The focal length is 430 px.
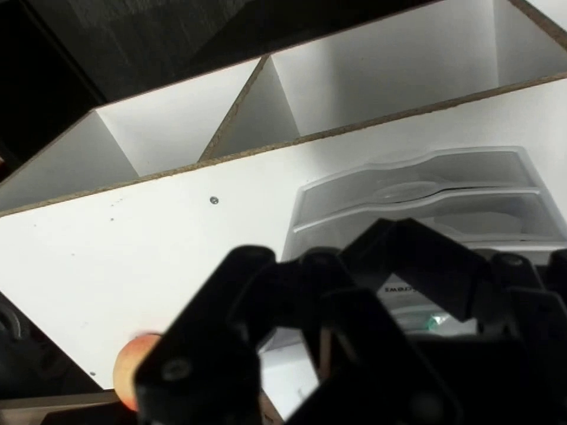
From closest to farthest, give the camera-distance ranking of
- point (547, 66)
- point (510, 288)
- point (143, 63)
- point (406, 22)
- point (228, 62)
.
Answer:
point (510, 288) → point (547, 66) → point (406, 22) → point (228, 62) → point (143, 63)

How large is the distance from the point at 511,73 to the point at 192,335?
1.661 ft

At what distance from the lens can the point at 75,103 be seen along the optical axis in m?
1.160

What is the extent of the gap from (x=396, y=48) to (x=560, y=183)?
12.67 inches

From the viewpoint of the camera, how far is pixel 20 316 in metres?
1.176

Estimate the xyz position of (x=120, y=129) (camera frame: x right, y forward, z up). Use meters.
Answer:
(-0.258, 0.709, 0.132)

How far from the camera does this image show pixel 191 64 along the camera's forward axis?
66.5cm

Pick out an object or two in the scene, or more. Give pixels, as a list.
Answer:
- peach [130,366]

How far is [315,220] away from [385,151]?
0.265 ft

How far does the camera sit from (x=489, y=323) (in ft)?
0.299

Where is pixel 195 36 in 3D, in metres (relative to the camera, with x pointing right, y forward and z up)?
(-0.217, 1.101, 0.440)

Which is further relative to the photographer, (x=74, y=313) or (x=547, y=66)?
(x=74, y=313)

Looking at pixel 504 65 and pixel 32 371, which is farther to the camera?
pixel 32 371

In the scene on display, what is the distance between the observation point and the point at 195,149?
70.4 centimetres

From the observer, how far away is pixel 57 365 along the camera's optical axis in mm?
1258

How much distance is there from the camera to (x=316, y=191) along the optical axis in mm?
342

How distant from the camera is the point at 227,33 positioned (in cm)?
78.6

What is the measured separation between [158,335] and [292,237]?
0.936 ft
